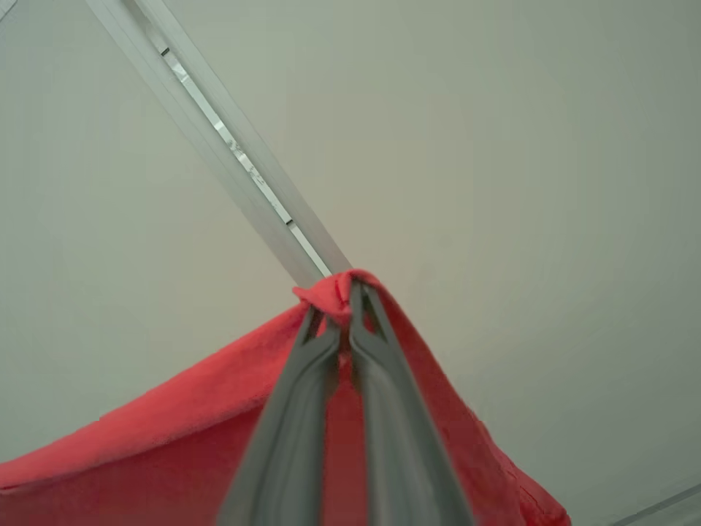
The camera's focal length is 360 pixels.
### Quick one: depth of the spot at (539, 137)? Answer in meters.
Depth: 0.369 meters.

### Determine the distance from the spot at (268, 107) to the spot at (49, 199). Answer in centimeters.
About 32.3 centimeters, straight-line.

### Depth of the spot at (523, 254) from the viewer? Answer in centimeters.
Roughly 41.1 centimeters from the viewpoint.

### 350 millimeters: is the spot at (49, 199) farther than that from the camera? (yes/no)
Yes.

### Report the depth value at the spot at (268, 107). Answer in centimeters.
I'd estimate 39.5 centimeters.

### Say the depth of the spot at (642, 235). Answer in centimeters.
Estimated at 39.7 centimeters.

